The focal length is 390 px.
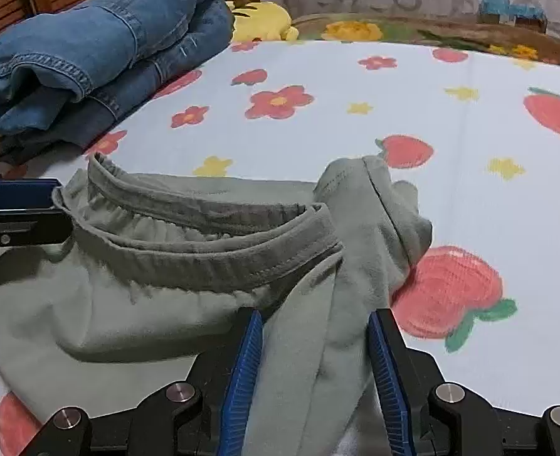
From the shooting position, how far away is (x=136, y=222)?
19.5cm

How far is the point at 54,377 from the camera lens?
14.3cm

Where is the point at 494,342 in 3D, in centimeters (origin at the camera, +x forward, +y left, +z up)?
(13.2, -8.2, -4.5)

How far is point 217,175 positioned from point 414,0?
192.0 cm

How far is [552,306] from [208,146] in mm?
232

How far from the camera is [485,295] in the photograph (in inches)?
5.79

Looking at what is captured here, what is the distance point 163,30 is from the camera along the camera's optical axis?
334mm

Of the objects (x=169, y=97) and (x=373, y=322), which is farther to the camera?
(x=169, y=97)

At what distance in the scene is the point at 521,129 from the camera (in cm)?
22.6

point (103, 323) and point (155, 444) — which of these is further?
point (103, 323)

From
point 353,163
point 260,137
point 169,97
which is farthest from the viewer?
point 169,97

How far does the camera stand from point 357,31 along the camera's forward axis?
1154mm

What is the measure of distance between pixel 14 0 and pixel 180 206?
85.1 centimetres

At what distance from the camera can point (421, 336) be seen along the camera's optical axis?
0.463 feet

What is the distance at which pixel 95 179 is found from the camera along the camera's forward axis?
0.704ft

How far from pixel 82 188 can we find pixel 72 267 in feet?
0.211

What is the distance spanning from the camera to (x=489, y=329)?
13.6 cm

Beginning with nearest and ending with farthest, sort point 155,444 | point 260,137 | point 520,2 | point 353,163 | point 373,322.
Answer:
point 155,444
point 373,322
point 353,163
point 260,137
point 520,2

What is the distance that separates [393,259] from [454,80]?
0.218m

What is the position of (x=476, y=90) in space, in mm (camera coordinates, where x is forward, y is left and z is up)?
(270, -154, 110)

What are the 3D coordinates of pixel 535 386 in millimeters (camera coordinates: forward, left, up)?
(114, -93, -60)

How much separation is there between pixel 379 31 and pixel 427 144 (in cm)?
111.0
